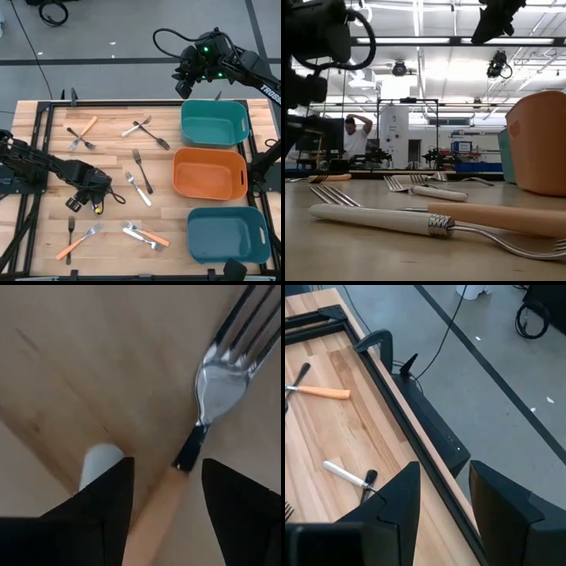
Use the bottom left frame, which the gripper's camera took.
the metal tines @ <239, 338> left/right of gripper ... right
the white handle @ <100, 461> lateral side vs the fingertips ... left
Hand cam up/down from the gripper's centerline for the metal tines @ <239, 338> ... up
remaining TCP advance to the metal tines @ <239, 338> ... 0.6 inches
